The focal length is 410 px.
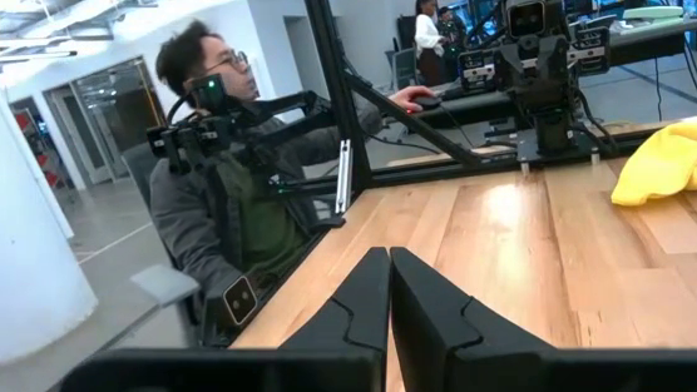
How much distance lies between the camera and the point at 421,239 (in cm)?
55.4

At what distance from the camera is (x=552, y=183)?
62.0 cm

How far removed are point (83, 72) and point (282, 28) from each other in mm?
2352

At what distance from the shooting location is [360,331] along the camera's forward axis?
0.208 feet

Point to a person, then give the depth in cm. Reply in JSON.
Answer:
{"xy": [213, 203], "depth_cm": 83.8}

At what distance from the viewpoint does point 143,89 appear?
15.635ft

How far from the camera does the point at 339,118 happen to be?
2.555ft

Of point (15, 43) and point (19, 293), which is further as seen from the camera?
point (15, 43)

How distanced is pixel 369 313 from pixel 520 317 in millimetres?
341

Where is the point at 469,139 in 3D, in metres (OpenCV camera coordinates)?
(0.306, -0.143, 1.023)

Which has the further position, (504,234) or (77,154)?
(77,154)

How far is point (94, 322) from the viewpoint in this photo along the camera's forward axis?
244.8 cm

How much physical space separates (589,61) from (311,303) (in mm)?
464

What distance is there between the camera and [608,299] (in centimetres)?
35.4

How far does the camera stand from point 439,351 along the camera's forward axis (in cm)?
6.6

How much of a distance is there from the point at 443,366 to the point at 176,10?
17.365 ft

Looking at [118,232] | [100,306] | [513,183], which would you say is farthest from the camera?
[118,232]

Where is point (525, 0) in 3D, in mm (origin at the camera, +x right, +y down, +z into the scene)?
(234, -257, 526)
